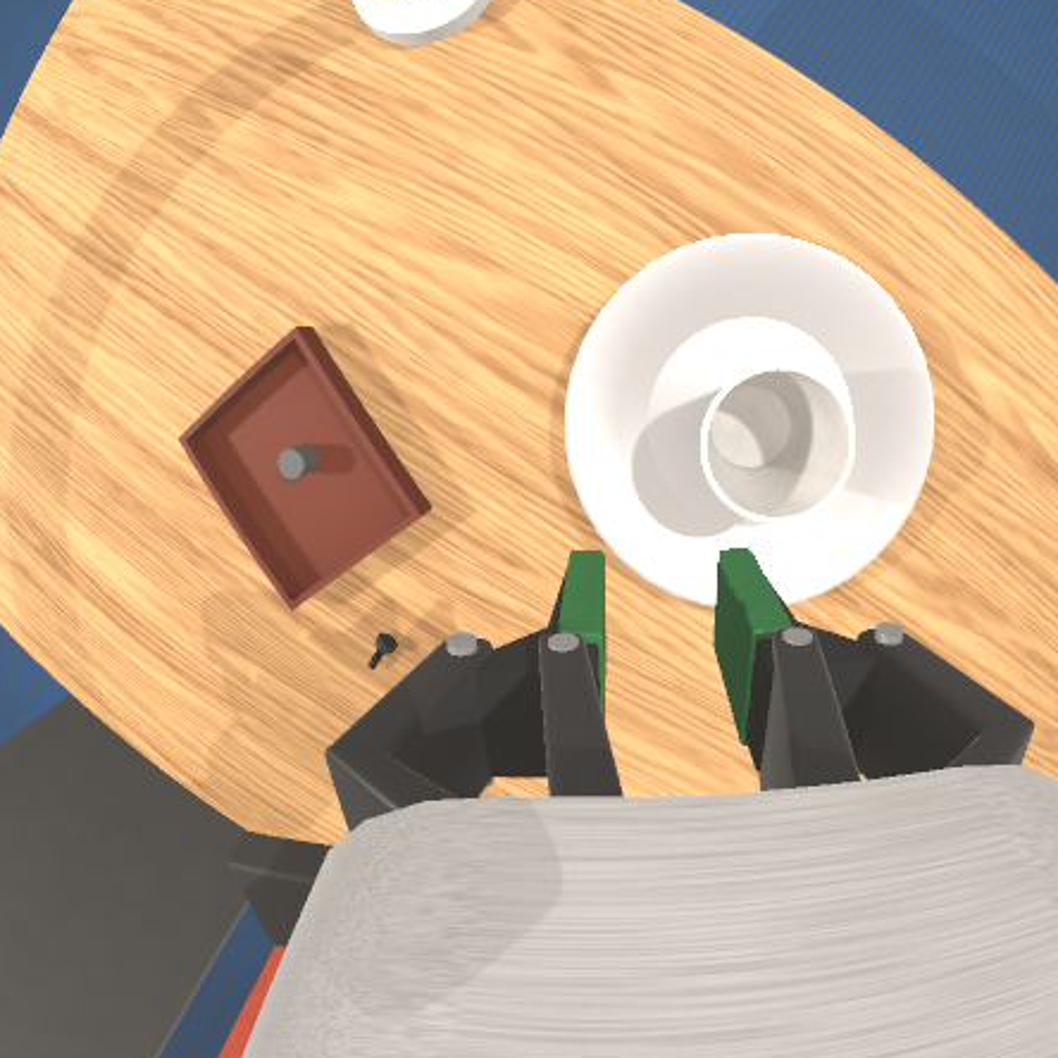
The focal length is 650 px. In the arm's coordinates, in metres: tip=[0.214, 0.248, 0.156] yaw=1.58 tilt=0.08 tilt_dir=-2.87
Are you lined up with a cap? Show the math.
Cap: at (299, 461)
Spot straight below the gripper: (637, 440)
Error right in the picture ≈ -0.200 m
Error up in the picture ≈ -0.007 m
Picture right, in the arm's axes = (cos(yaw), sin(yaw)) = (cos(1.58), sin(1.58)) = (-0.009, 1.000)
Picture up, in the arm's axes = (-sin(yaw), cos(yaw)) = (-1.000, -0.009)
Move = error right * picture right + error up * picture up = -0.200 * (-0.009, 1.000) + (-0.007) * (-1.000, -0.009) = (0.009, -0.200) m
Target = tip + move = (0.214, 0.248) + (0.009, -0.200) = (0.223, 0.048) m
Length of the move = sqrt(0.009^2 + (-0.200)^2) = 0.200 m
Lined up (within 0.02 m)? 0.200 >= 0.02, so no
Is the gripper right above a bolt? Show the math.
Bolt: at (382, 649)
Spot straight below the gripper: (637, 440)
Error right in the picture ≈ -0.162 m
Error up in the picture ≈ -0.132 m
Picture right, in the arm's axes = (cos(yaw), sin(yaw)) = (cos(1.58), sin(1.58)) = (-0.009, 1.000)
Picture up, in the arm's axes = (-sin(yaw), cos(yaw)) = (-1.000, -0.009)
Move = error right * picture right + error up * picture up = -0.162 * (-0.009, 1.000) + (-0.132) * (-1.000, -0.009) = (0.133, -0.161) m
Target = tip + move = (0.214, 0.248) + (0.133, -0.161) = (0.347, 0.087) m
Length of the move = sqrt(0.133^2 + (-0.161)^2) = 0.209 m
Lined up (within 0.02 m)? 0.209 >= 0.02, so no
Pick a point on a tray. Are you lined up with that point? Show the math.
Tray: at (320, 501)
Spot straight below the gripper: (637, 440)
Error right in the picture ≈ -0.198 m
Error up in the picture ≈ -0.036 m
Picture right, in the arm's axes = (cos(yaw), sin(yaw)) = (cos(1.58), sin(1.58)) = (-0.009, 1.000)
Picture up, in the arm's axes = (-sin(yaw), cos(yaw)) = (-1.000, -0.009)
Move = error right * picture right + error up * picture up = -0.198 * (-0.009, 1.000) + (-0.036) * (-1.000, -0.009) = (0.038, -0.198) m
Target = tip + move = (0.214, 0.248) + (0.038, -0.198) = (0.252, 0.050) m
Length of the move = sqrt(0.038^2 + (-0.198)^2) = 0.202 m
Lined up (within 0.02 m)? 0.202 >= 0.02, so no
